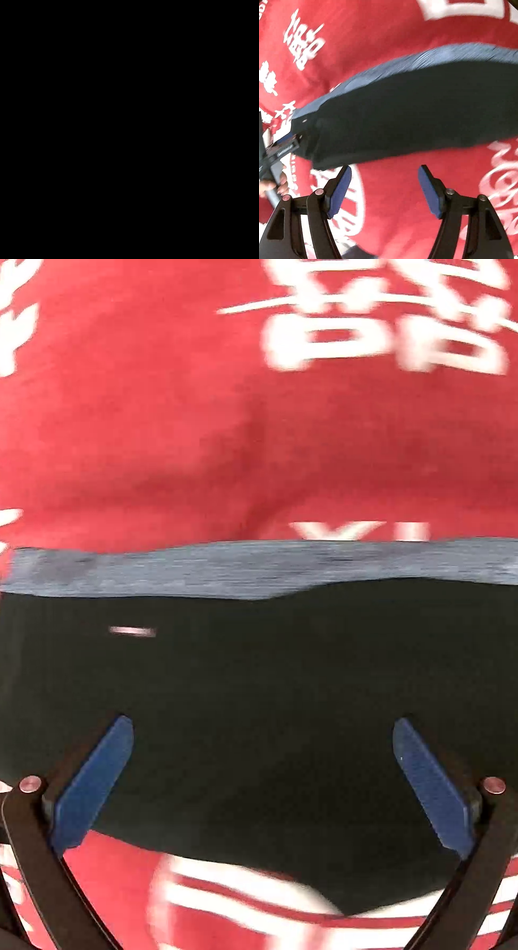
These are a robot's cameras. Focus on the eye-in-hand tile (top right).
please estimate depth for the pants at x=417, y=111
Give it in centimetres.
Around 20.9 centimetres.
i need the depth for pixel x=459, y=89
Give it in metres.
Around 0.181 metres.
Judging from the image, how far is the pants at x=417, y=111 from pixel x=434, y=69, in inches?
Around 3.6 inches.
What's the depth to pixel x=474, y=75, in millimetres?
Around 168 millimetres.
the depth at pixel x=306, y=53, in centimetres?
Around 21.9 centimetres.
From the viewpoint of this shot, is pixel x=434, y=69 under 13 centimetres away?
No.
